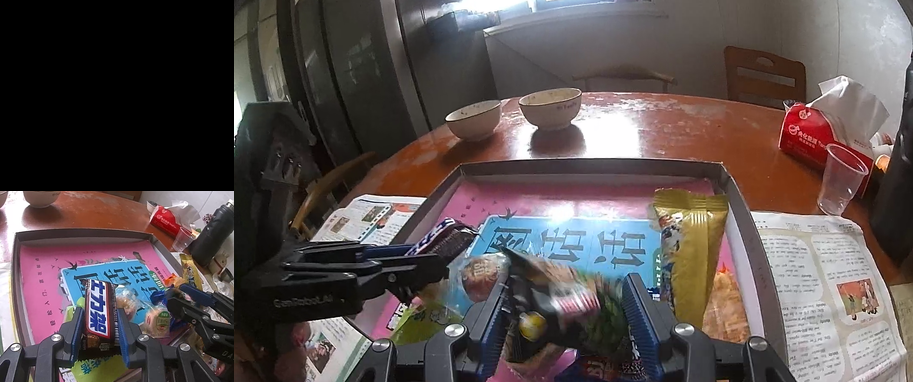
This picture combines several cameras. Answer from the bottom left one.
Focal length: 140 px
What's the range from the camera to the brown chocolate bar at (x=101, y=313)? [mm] 112 mm or so.
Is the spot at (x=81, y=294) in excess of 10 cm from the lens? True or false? true
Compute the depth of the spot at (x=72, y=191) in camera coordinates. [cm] Roughly 45.6 cm from the viewpoint.
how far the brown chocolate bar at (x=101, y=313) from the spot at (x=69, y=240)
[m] The distance is about 0.160 m.
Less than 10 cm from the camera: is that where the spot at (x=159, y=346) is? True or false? true
